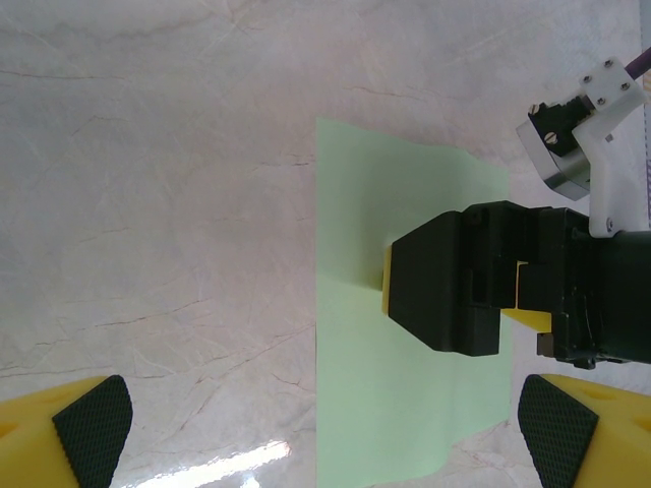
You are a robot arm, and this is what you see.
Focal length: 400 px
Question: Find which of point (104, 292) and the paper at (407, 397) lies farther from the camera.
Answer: the paper at (407, 397)

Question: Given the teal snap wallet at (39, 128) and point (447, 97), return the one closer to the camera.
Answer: I can't answer that: there isn't a teal snap wallet in the photo.

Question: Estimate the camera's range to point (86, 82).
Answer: about 14.4 centimeters

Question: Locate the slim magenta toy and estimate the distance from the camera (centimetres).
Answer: I don't see any slim magenta toy in this image.

